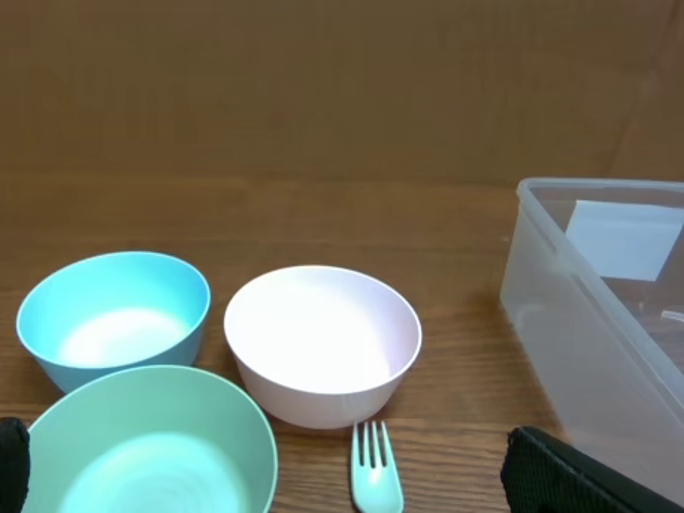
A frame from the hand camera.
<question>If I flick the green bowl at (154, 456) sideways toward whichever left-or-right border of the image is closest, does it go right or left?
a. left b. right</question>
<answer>a</answer>
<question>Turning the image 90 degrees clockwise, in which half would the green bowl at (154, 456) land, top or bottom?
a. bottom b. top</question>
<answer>b</answer>
